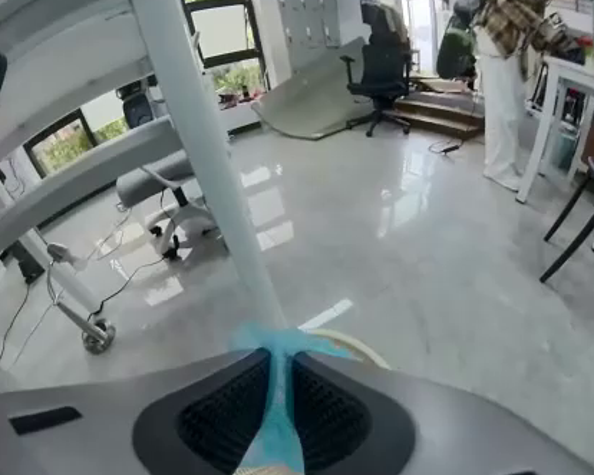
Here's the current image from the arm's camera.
Q: distance between pixel <461, 326> and pixel <151, 240>?
Options: 3.85 m | 0.90 m | 1.46 m | 2.37 m
=> 1.46 m
Calculate the distance from pixel <251, 144> to pixel <423, 82>.
Options: 2.64 m | 0.31 m | 0.63 m | 1.29 m
=> 2.64 m
Judging from the image, how far is pixel <215, 247> from pixel <368, 58>?
Options: 1.21 m | 2.49 m | 0.59 m | 0.29 m
=> 2.49 m
how far away is pixel <151, 240> from the camera in this shot
Options: 0.12 m | 0.52 m | 0.25 m | 1.09 m
=> 1.09 m
If you measured from the camera, would pixel <215, 247> or pixel <423, 82> be closer?
Options: pixel <215, 247> | pixel <423, 82>
=> pixel <215, 247>
